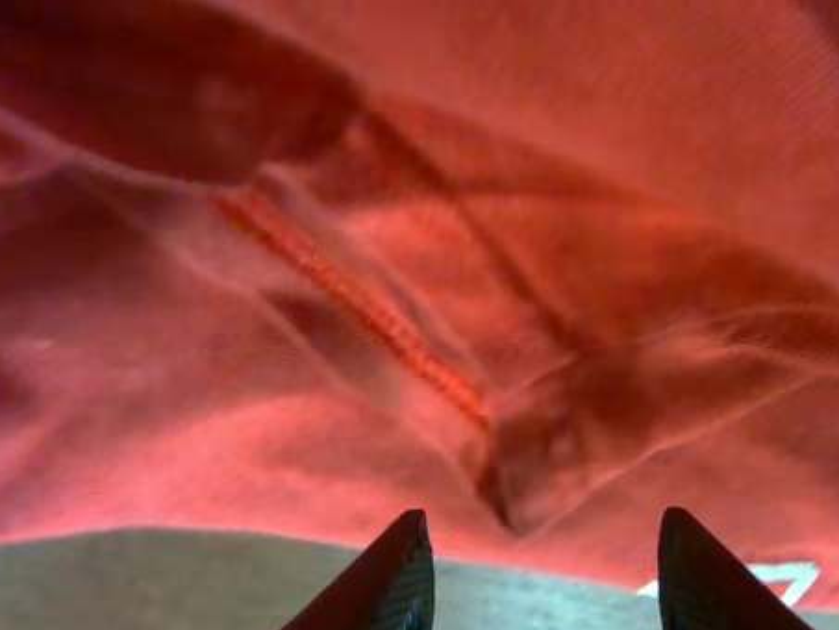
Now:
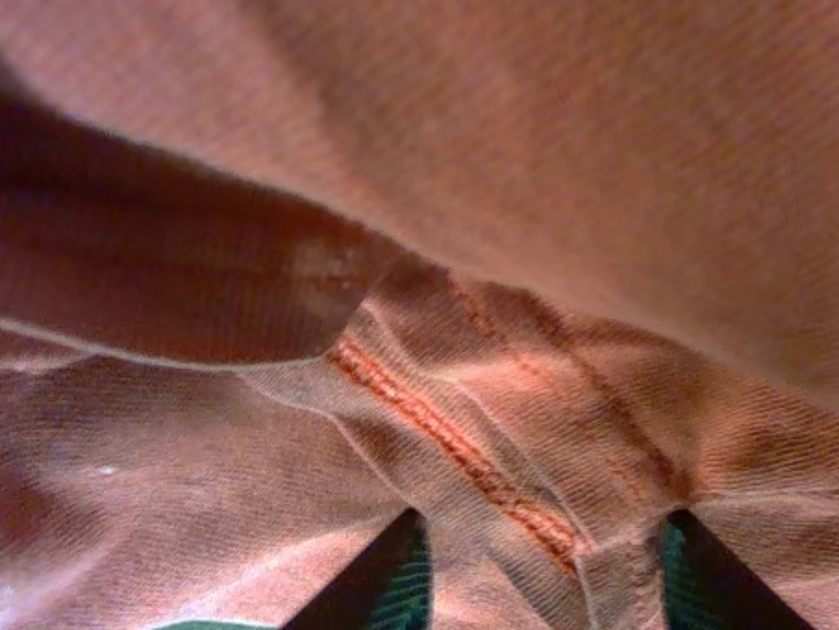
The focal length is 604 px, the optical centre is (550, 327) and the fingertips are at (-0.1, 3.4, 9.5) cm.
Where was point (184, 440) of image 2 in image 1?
[117, 316]
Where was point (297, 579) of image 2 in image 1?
[227, 466]
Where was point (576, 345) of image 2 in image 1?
[459, 197]
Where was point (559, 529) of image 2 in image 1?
[469, 387]
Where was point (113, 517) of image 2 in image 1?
[50, 397]
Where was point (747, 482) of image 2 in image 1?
[630, 325]
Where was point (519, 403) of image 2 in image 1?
[418, 259]
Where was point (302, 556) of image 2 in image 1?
[231, 440]
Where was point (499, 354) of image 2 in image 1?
[394, 209]
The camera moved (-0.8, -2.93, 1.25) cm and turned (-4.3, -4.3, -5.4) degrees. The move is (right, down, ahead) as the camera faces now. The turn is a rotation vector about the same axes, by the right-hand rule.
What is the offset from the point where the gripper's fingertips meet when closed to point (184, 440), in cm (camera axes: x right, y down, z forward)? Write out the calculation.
Match in image 1: (117, 316)
Lens distortion: small
Corrected for the turn = (117, 316) rotated by (4.3, 4.3, 5.4) degrees = (185, 235)
Disparity in y = 235 - 440 = -205 px
Pixels from centre = 235 - 327 = -92 px
Depth = (focal length * move down - pixels from centre * move ahead) / disparity = (604 * (-2.93) - (-92) * 1.25) / (-205) = (-1769.72 - (-115)) / (-205) = -1654.72 / (-205) = 8.1 cm
Right of the camera = (x - centre x) * depth / focal length = (184 - 550) * 8.1 / 604 = -4.9 cm
Down from the camera = (y - centre y) * depth / focal length = (440 - 327) * 8.1 / 604 = 1.5 cm
Offset = (right, down, depth) - fingertips = (-4.9, 1.5, 8.1) - (-0.1, 3.4, 9.5) = (-4.8, -1.9, -1.4) cm
Would the fingertips close on that exact spot? no
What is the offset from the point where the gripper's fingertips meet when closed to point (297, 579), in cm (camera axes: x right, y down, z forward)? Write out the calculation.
Match in image 1: (227, 466)
Lens distortion: small
Corrected for the turn = (227, 466) rotated by (4.3, 4.3, 5.4) degrees = (278, 388)
Disparity in y = 388 - 579 = -191 px
Pixels from centre = 388 - 327 = 61 px
Depth = (focal length * move down - pixels from centre * move ahead) / disparity = (604 * (-2.93) - 61 * 1.25) / (-191) = (-1769.72 - 76.25) / (-191) = -1845.97 / (-191) = 9.7 cm
Right of the camera = (x - centre x) * depth / focal length = (297 - 550) * 9.7 / 604 = -4.1 cm
Down from the camera = (y - centre y) * depth / focal length = (579 - 327) * 9.7 / 604 = 4.0 cm
Offset = (right, down, depth) - fingertips = (-4.1, 4.0, 9.7) - (-0.1, 3.4, 9.5) = (-4.0, 0.6, 0.2) cm
Would the fingertips close on that exact spot? maybe
